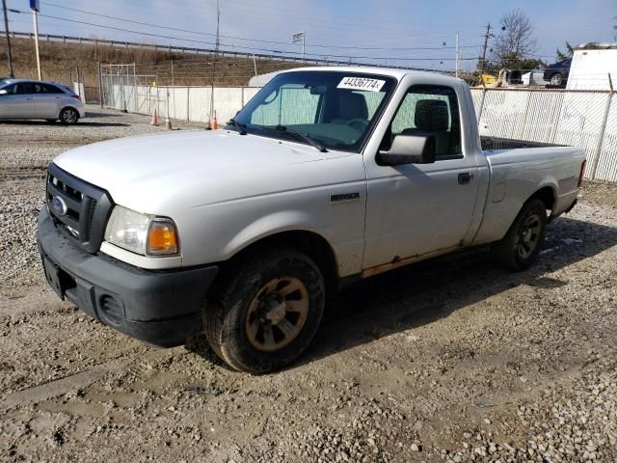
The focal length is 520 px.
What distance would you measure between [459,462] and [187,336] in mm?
1595

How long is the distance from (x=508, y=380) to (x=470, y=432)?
2.39 feet

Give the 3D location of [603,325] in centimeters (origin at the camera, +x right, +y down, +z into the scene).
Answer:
(249, 80, 443)

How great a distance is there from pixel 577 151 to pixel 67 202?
5260mm

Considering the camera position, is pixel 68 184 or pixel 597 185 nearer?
pixel 68 184

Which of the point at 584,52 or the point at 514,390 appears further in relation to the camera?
the point at 584,52

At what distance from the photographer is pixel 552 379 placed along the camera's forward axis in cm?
355

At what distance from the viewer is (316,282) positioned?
3430 mm

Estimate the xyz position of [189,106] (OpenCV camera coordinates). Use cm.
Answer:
(-623, -653, 2739)

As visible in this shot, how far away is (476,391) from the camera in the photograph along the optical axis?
336cm

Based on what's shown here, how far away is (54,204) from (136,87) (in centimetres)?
3013

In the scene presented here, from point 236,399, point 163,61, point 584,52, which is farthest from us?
point 163,61

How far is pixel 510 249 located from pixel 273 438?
11.7ft

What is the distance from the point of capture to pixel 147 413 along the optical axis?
2.94 metres

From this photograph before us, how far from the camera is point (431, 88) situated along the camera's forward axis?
416 centimetres

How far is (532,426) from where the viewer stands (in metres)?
3.01

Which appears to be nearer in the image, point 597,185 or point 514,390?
point 514,390

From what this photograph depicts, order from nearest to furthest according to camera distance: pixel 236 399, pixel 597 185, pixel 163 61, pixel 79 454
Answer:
pixel 79 454, pixel 236 399, pixel 597 185, pixel 163 61

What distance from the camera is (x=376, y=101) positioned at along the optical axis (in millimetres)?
3807

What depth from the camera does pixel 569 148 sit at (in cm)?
579

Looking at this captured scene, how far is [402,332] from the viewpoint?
4.09m

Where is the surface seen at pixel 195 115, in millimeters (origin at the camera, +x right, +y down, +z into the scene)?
(-5843, -5992, 27000)

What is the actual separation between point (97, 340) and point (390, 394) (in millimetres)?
2056
